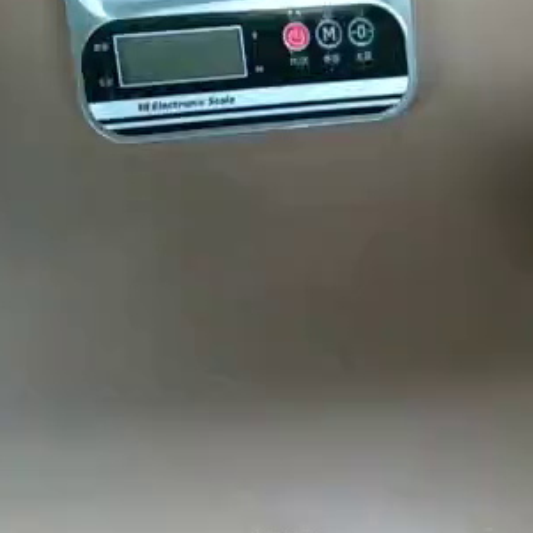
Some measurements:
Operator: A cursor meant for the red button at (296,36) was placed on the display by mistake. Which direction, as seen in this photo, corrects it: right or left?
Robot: Right.
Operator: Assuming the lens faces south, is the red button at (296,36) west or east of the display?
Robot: West.
